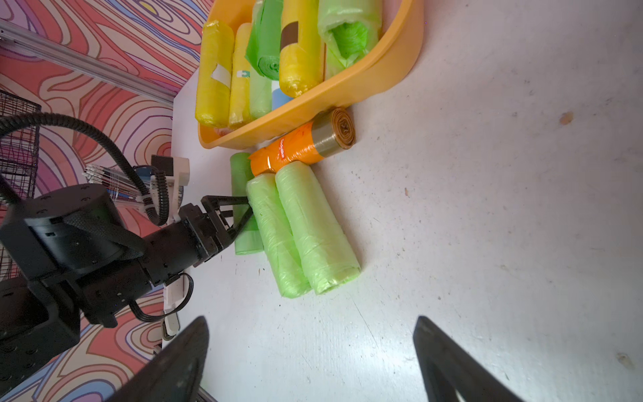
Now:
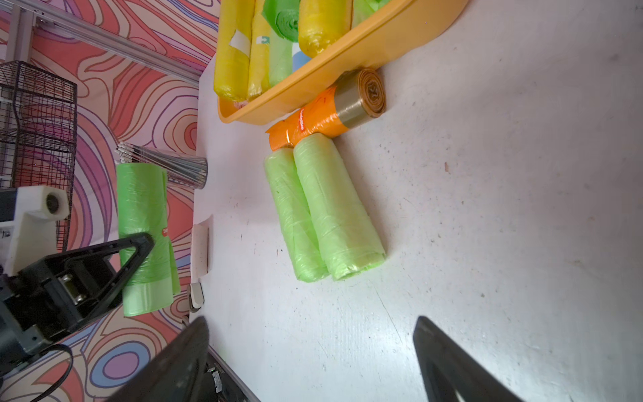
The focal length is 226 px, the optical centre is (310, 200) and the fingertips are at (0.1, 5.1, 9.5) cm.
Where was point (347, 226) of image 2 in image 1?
[327, 244]
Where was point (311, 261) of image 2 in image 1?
[295, 278]
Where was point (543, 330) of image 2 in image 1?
[484, 322]
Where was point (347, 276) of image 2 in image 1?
[327, 289]
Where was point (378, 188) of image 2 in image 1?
[352, 209]
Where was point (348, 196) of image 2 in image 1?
[326, 217]
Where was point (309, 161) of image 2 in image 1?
[290, 187]
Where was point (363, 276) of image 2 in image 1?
[341, 289]
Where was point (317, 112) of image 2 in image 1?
[296, 142]
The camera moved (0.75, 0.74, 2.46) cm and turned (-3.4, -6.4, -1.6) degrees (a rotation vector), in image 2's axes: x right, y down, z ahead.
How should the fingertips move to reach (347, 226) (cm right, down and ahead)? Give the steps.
Match in image 1: (327, 244)
Lens distortion: small
Corrected for the turn = (327, 244) rotated by (3.4, 6.4, 1.6) degrees = (351, 232)
Disparity in y = 232 - 226 = 6 px, too small to triangulate
Depth ≈ 20.1 cm
Right of the camera ≈ 3.3 cm
Down from the camera ≈ 2.1 cm
From the fingertips = (right, down, depth) - fingertips = (3.3, 2.1, 20.1) - (0.1, 5.1, 9.5) = (3.2, -3.0, 10.6) cm
Is that point where the fingertips would close? no
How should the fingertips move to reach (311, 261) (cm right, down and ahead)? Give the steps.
Match in image 1: (295, 278)
Lens distortion: small
Corrected for the turn = (295, 278) rotated by (3.4, 6.4, 1.6) degrees = (318, 263)
Disparity in x = 318 - 311 = 7 px, too small to triangulate
Depth ≈ 22.9 cm
Right of the camera ≈ 0.1 cm
Down from the camera ≈ 5.7 cm
From the fingertips = (right, down, depth) - fingertips = (0.1, 5.7, 22.9) - (0.1, 5.1, 9.5) = (0.0, 0.6, 13.4) cm
Is that point where the fingertips would close? no
